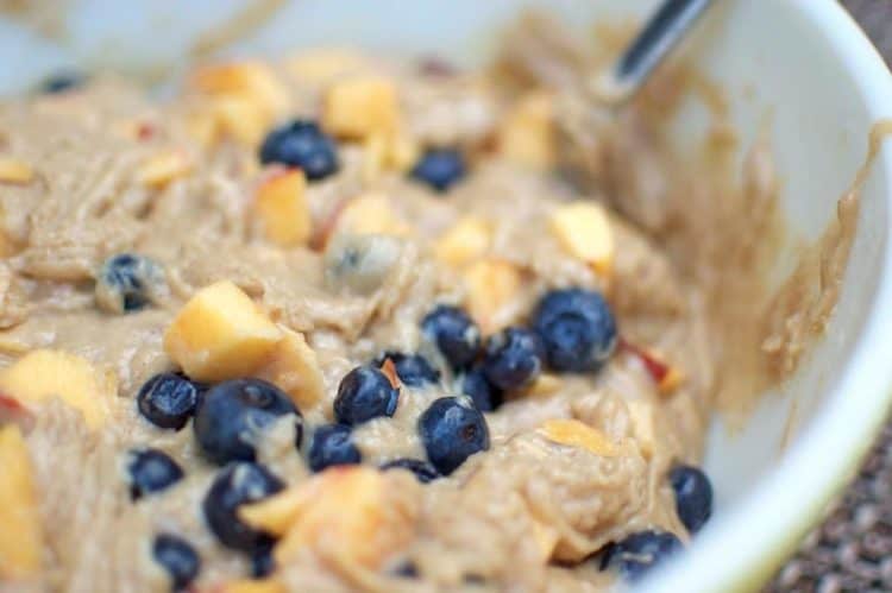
The fresh blueberry at [240, 418] sits 225 millimetres from the camera.
The chunk of fruit in batter at [351, 516] lies at roughly 207 millimetres from the camera.
The span of the fresh blueberry at [240, 418] from edge to edge is 14 millimetres.
The real-world width of the chunk of fruit in batter at [351, 516] is close to 17 millimetres.
The real-world width of the pale yellow fruit cube at [220, 334] is close to 17 millimetres.
The pale yellow fruit cube at [220, 334] sits 238 millimetres from the camera.
